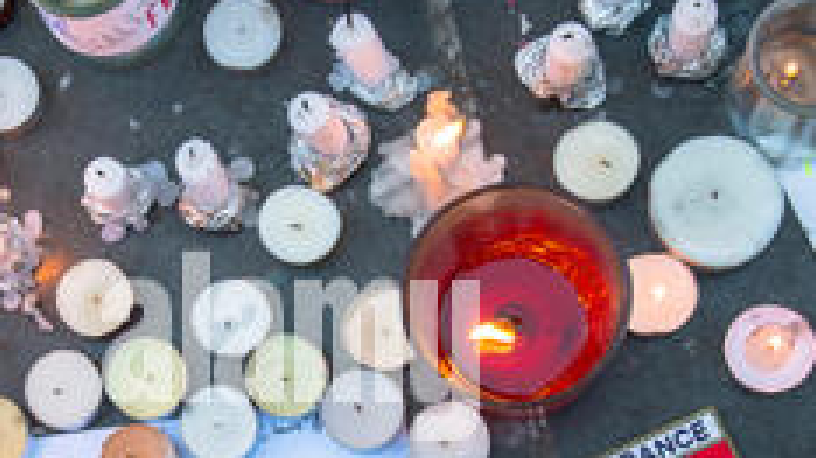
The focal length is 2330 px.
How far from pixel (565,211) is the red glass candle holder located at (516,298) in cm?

approximately 4.5 cm

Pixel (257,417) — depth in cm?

approximately 108.5 cm

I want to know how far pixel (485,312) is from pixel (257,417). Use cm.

approximately 11.7 cm

